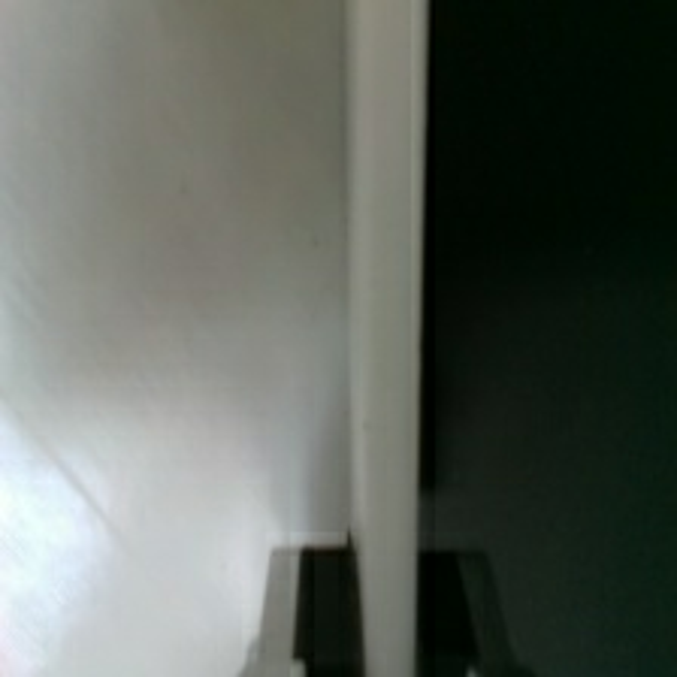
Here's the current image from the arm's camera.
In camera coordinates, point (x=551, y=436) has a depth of 10.9 centimetres.
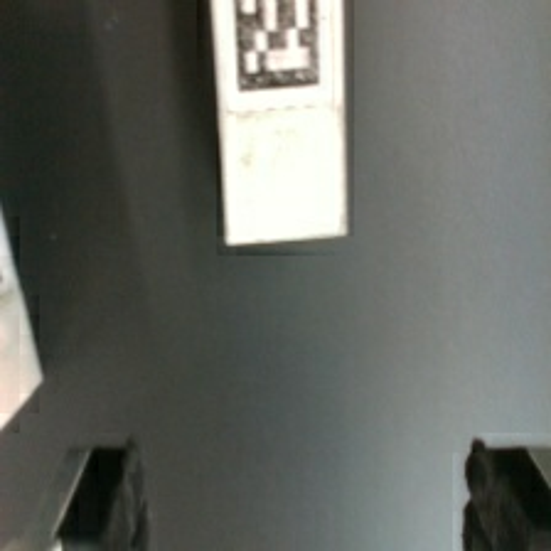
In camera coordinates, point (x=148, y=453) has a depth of 13.4 centimetres.
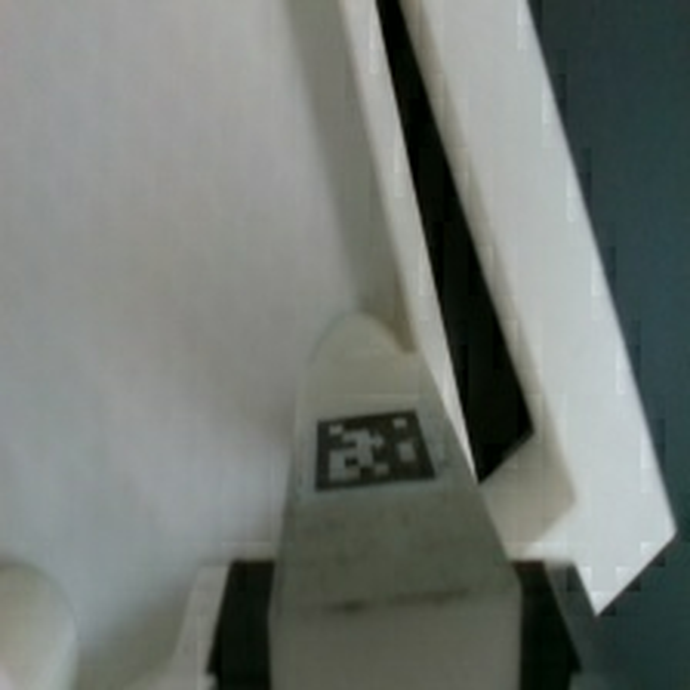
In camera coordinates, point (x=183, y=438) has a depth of 12.6 centimetres.
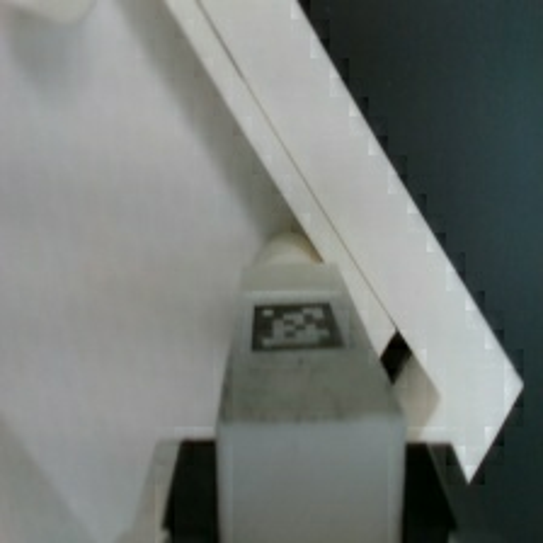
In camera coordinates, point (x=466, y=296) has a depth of 12.6 centimetres.
